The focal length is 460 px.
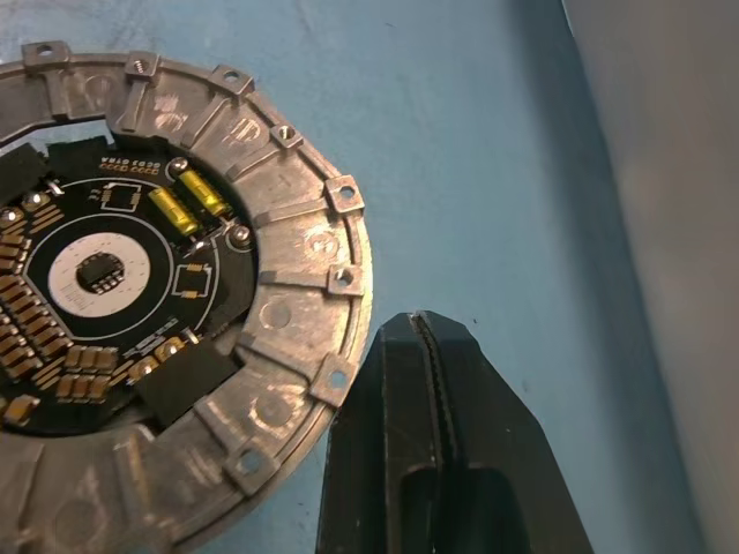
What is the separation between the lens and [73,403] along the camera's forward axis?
77mm

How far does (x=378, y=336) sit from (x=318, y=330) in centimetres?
1.2

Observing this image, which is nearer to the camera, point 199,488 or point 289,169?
point 199,488

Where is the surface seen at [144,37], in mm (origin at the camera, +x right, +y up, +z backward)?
(-75, 83, -155)

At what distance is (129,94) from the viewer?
0.302ft

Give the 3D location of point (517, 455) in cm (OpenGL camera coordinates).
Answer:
(2.1, -2.4, -6.0)

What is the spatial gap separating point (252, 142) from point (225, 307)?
1.38 inches

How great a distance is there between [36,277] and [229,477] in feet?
0.17

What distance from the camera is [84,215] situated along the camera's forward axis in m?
0.09

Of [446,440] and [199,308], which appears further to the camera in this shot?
[199,308]

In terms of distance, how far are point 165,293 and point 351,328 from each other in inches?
1.40

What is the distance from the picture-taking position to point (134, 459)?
0.07m

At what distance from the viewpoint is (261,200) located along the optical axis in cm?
9.1

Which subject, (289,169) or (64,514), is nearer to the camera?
(64,514)

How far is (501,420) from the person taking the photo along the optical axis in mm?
64

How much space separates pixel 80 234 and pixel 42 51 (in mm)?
40

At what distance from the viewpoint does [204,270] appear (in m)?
0.09

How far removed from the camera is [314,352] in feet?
0.27

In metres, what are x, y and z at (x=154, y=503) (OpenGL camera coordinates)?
(-0.033, -0.035, -0.070)

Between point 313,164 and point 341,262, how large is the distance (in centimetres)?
2.3

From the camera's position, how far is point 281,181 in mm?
93
